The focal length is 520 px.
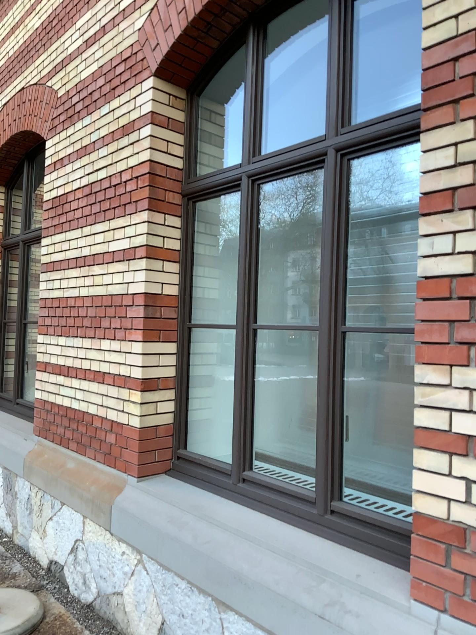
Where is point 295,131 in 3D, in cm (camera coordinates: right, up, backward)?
(39, 119, -349)

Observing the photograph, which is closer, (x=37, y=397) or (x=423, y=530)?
(x=423, y=530)

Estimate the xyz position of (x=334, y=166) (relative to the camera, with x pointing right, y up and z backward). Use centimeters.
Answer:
(44, 65, -235)

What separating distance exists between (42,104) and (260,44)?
7.93 ft

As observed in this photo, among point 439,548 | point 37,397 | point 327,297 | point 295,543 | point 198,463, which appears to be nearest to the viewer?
point 439,548

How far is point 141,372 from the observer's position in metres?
3.08

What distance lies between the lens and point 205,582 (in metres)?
2.34

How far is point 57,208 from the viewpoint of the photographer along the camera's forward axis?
409 cm

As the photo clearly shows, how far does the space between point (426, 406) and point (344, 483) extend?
1.09 meters

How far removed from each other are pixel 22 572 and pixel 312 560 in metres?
2.46

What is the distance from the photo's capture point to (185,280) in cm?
323

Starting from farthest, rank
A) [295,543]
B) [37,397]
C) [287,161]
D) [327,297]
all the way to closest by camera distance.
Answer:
[37,397] → [287,161] → [327,297] → [295,543]

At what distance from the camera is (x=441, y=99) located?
1727mm

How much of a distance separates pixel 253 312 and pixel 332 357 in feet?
1.98

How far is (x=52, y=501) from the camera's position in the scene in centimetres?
364

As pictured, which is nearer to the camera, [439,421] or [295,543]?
[439,421]

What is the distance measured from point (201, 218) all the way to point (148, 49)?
1.03 m

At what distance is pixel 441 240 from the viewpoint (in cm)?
170

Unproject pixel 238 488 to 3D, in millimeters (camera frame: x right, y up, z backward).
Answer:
(5, -910, -2680)

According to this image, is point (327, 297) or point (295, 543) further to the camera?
point (327, 297)

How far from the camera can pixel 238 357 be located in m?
2.75

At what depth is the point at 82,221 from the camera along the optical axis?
3719 mm

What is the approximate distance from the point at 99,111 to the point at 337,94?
193 cm
